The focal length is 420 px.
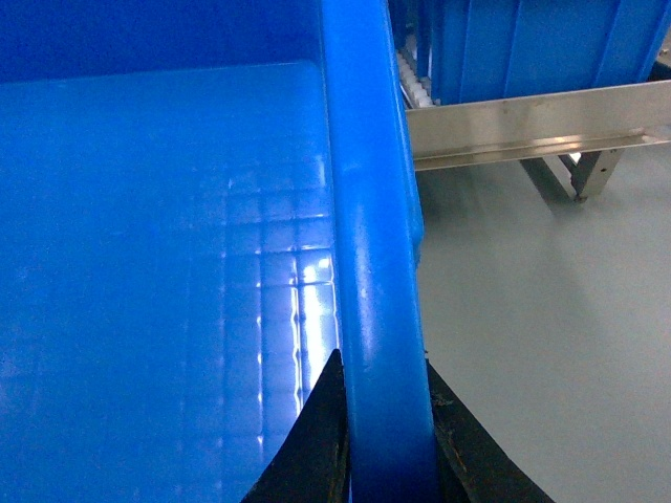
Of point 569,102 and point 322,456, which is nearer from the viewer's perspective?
point 322,456

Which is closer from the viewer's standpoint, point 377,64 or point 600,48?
point 377,64

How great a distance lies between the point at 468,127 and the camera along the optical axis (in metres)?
0.673

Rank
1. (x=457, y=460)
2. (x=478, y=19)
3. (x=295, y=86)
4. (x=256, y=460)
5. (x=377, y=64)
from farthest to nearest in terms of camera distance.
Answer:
(x=478, y=19) → (x=295, y=86) → (x=256, y=460) → (x=377, y=64) → (x=457, y=460)

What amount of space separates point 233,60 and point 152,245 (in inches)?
5.69

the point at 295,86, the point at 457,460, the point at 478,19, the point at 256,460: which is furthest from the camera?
the point at 478,19

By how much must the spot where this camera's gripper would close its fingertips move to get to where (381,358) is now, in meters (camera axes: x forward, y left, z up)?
(-0.028, 0.002, 0.005)

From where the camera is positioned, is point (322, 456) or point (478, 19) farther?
point (478, 19)

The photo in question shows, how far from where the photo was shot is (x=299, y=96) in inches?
11.26

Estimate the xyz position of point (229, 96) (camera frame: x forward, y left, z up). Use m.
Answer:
(0.287, 0.078, 0.112)

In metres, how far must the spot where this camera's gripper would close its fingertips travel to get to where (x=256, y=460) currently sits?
0.139

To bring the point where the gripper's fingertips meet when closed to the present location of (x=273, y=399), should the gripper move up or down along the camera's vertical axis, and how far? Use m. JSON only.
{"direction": "down", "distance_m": 0.052}

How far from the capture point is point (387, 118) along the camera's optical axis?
9.1 centimetres

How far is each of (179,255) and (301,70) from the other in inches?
6.10

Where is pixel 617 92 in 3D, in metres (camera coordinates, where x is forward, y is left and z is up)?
(0.646, -0.433, 0.261)

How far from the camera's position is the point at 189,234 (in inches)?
10.00

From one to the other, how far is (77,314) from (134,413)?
2.63 inches

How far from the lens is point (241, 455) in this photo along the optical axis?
0.214 meters

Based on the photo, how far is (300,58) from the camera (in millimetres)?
295

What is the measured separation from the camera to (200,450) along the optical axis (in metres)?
0.215

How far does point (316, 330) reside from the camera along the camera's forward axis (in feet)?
0.780

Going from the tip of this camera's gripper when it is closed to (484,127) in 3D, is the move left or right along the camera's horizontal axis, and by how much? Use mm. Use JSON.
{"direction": "right", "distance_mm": 225}

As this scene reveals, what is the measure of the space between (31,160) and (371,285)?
11.73 inches

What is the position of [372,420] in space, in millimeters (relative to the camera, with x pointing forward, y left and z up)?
(70, -5, -27)

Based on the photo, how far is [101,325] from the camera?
0.235m

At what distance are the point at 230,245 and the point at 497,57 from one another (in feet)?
1.742

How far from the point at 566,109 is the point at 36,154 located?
717 mm
